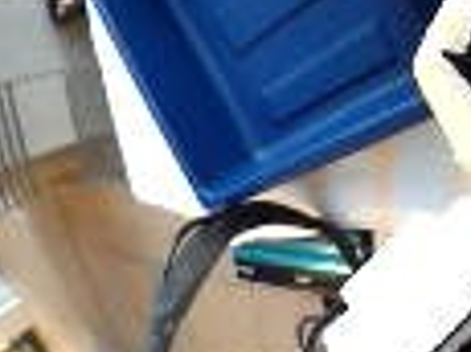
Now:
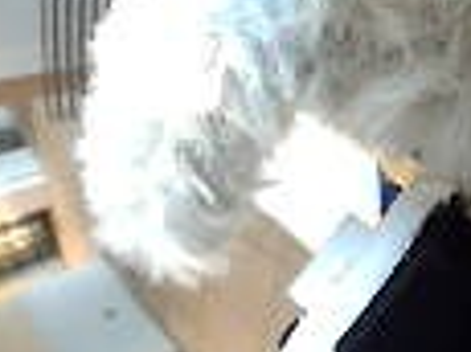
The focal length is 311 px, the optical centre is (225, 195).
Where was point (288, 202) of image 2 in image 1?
[156, 181]
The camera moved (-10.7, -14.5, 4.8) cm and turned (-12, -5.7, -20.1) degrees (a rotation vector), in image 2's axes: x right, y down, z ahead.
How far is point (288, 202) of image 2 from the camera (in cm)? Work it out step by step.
In image 1: (156, 181)
Lens distortion: small
With the camera's turn undone = (156, 181) rotated by (12, 5.7, 20.1) degrees = (206, 98)
Disparity in y = 98 − 202 = -104 px
Pixels from centre = 98 − 195 = -97 px
Depth = (focal length × move down − pixels from centre × move ahead) / disparity = (311 × (-14.5) − (-97) × 4.8) / (-104) = (-4509.5 − (-465.6)) / (-104) = -4043.9 / (-104) = 38.9 cm
